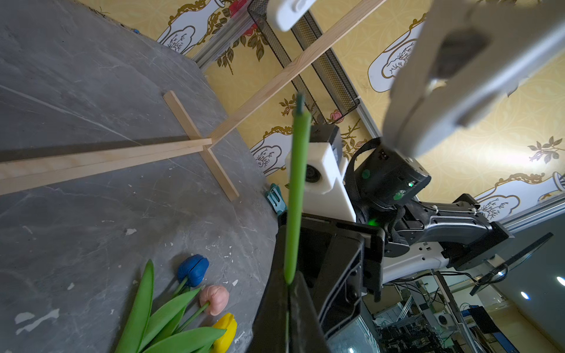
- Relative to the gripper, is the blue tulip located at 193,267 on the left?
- yes
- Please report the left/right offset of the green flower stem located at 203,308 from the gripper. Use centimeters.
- It's 11.3 centimeters to the left.
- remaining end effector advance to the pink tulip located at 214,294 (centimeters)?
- Approximately 11.4 centimeters.
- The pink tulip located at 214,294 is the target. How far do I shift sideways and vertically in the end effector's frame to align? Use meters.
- It's 0.098 meters to the left and 0.186 meters down.
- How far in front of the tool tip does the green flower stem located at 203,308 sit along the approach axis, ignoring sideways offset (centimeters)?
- 10.2 centimeters.
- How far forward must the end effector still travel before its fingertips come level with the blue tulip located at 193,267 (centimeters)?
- Roughly 12.4 centimeters ahead of the tips.
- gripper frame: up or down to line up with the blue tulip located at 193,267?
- To aim directly at the blue tulip located at 193,267, the end effector must shift, in its own frame, down.
